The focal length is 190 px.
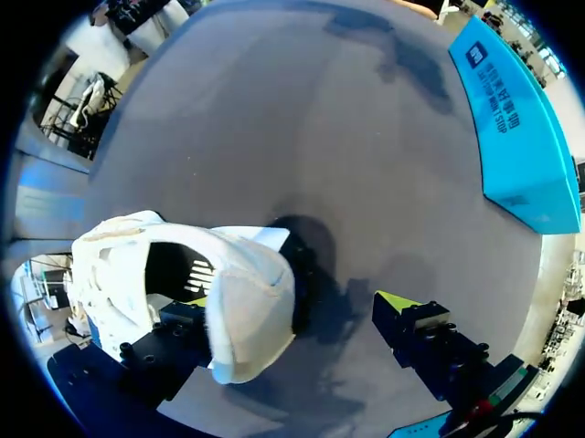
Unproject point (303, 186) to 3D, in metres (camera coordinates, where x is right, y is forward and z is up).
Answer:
(-0.002, 0.171, 0.034)

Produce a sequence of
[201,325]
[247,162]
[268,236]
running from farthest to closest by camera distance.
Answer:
[247,162] → [268,236] → [201,325]

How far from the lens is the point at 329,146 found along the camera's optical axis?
174 mm

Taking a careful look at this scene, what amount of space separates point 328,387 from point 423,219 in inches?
8.47

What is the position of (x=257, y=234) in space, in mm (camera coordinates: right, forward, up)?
(-39, 153, -9)

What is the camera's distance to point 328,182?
172 millimetres

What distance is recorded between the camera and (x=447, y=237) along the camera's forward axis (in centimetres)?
17.0

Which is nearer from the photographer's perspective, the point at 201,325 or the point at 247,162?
the point at 201,325

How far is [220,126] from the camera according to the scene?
0.174 m

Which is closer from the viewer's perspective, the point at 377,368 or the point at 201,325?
the point at 201,325

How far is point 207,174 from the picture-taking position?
6.74 inches

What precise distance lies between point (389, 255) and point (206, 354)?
0.546 feet

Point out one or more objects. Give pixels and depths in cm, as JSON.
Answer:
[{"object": "shoe", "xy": [174, 275], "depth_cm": 12.4}]

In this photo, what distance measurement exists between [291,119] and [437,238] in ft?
0.649

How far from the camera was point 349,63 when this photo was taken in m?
0.181

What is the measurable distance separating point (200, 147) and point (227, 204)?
0.075 metres

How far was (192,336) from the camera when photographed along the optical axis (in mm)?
60

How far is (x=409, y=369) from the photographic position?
6.38 inches
